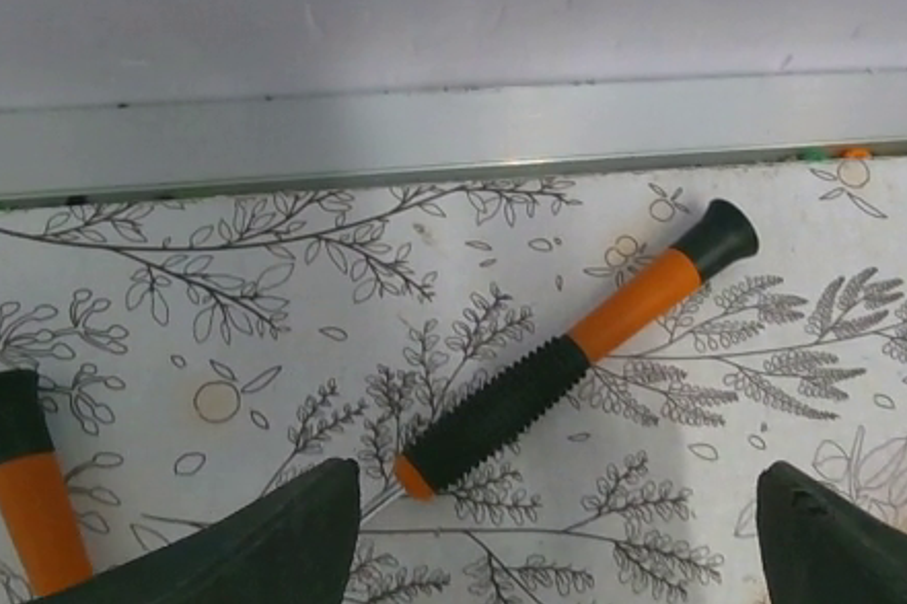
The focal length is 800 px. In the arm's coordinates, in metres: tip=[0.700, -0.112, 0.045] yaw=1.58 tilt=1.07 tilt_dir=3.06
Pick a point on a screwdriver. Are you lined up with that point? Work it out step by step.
Screwdriver: at (502, 407)
Where the gripper would land, going straight down: (534, 484)
Error right in the image ≈ -0.009 m
Error up in the image ≈ 0.015 m
Image right, in the arm's axes = (cos(yaw), sin(yaw)) = (cos(1.58), sin(1.58)) = (-0.009, 1.000)
Image up, in the arm's axes = (-sin(yaw), cos(yaw)) = (-1.000, -0.009)
Move = error right · image right + error up · image up = -0.009 · (-0.009, 1.000) + 0.015 · (-1.000, -0.009) = (-0.015, -0.009) m
Goal = tip + move = (0.700, -0.112) + (-0.015, -0.009) = (0.685, -0.121) m
Length of the move = √((-0.015)² + (-0.009)²) = 0.017 m
Lined up (within 0.02 m)? 0.017 < 0.02, so yes
